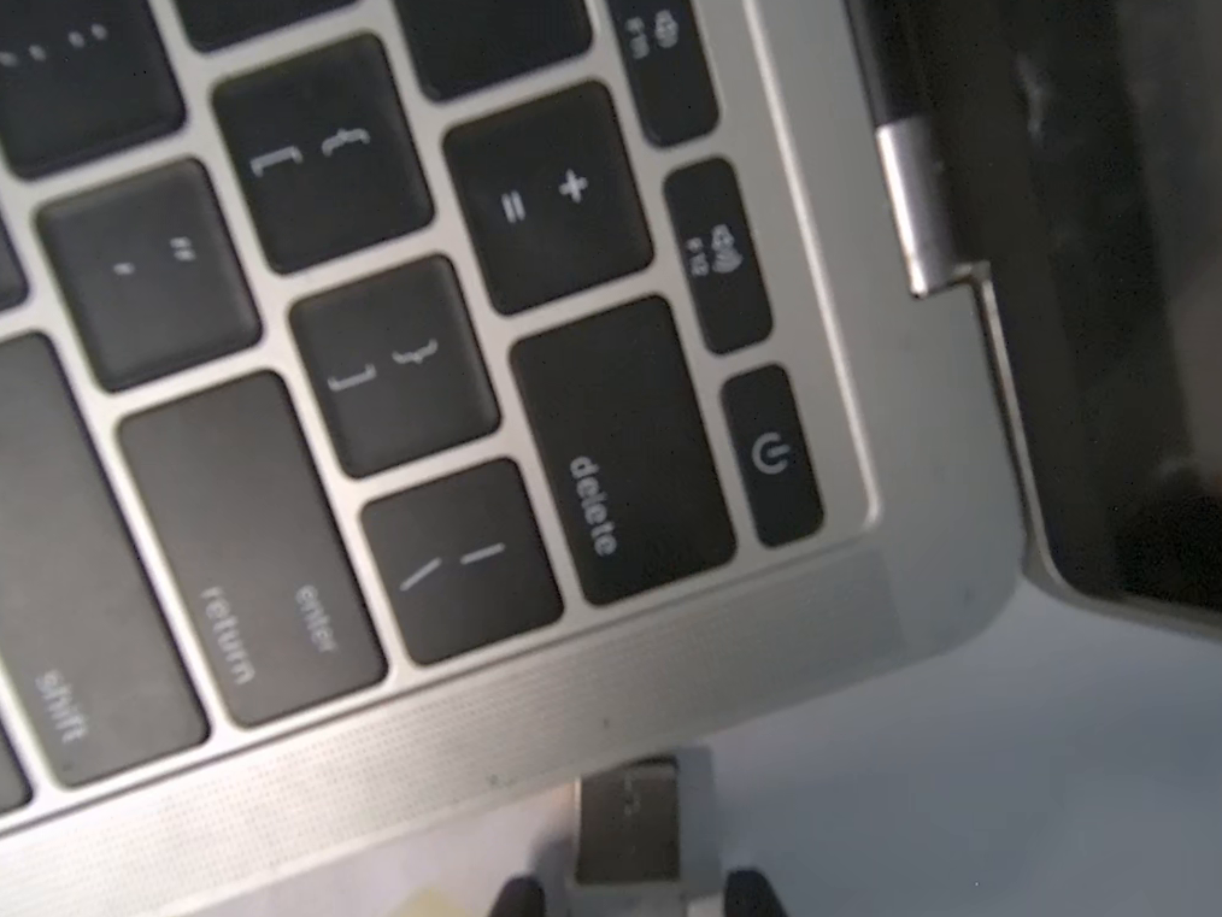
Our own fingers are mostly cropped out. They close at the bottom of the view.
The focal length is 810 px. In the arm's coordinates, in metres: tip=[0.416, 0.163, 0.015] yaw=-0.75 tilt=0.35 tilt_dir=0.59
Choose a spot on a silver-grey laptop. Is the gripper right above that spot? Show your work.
Silver-grey laptop: at (293, 223)
Spot straight below the gripper: (616, 906)
Offset right in the image ≈ -0.031 m
Offset up in the image ≈ 0.070 m
Image right, in the arm's axes = (cos(yaw), sin(yaw)) = (cos(-0.75), sin(-0.75)) = (0.732, -0.682)
Image up, in the arm's axes = (-sin(yaw), cos(yaw)) = (0.682, 0.732)
Move = offset right × image right + offset up × image up = -0.031 × (0.732, -0.682) + 0.070 × (0.682, 0.732) = (0.025, 0.072) m
Goal = tip + move = (0.416, 0.163) + (0.025, 0.072) = (0.441, 0.235) m
Distance to move = √(0.025² + 0.072²) = 0.076 m
Lined up (within 0.02 m)? 0.076 ≥ 0.02, so no
